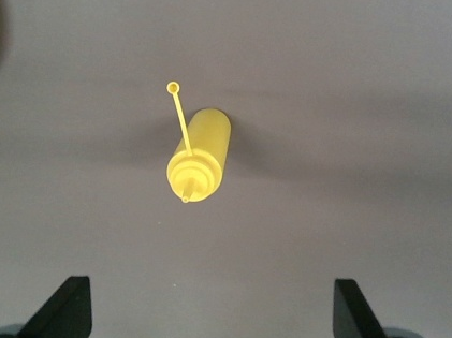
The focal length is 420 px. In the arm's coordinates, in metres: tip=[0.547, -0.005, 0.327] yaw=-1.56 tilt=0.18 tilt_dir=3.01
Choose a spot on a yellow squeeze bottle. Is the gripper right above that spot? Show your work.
Yellow squeeze bottle: pixel (195, 164)
Where the gripper would land: (238, 105)
Offset right in the image ≈ -0.031 m
Offset up in the image ≈ -0.018 m
Image right, in the arm's axes = (cos(yaw), sin(yaw)) = (cos(-1.56), sin(-1.56)) = (0.011, -1.000)
Image up, in the arm's axes = (-sin(yaw), cos(yaw)) = (1.000, 0.011)
Move = offset right × image right + offset up × image up = -0.031 × (0.011, -1.000) + (-0.018) × (1.000, 0.011) = (-0.018, 0.031) m
Goal = tip + move = (0.547, -0.005) + (-0.018, 0.031) = (0.529, 0.026) m
Distance to move = √((-0.018)² + 0.031²) = 0.036 m
Lined up (within 0.02 m)? 0.036 ≥ 0.02, so no
